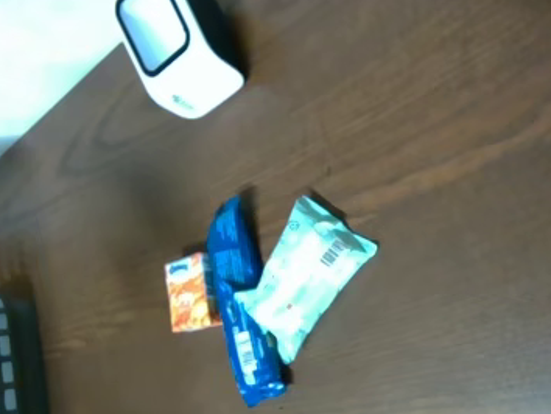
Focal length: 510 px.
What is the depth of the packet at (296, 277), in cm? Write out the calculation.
Physical span ~ 11.5 cm
Edges: (260, 325), (340, 221)
Span in the image = sqrt((340 - 260)**2 + (325 - 221)**2) = 131 px
Depth = focal length * physical span / span in the image = 510 * 11.5 / 131 = 44.8 cm
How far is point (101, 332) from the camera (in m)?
0.64
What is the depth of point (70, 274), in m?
0.68
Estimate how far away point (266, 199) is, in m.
0.49
